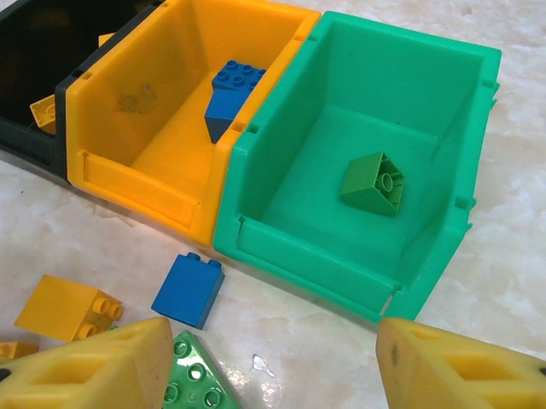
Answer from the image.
Which of the blue brick located at [186, 296] or the orange-yellow bin is the shorter distance from the camera?
(A) the blue brick (B) the orange-yellow bin
Answer: A
How far away does the green container located at [368, 89] sit from the point where this was shot?
(A) 568 mm (B) 264 mm (C) 1226 mm
Answer: B
Not the length, the width: how wide is the green container located at [368, 89]?
(A) 241 mm (B) 120 mm
Answer: B
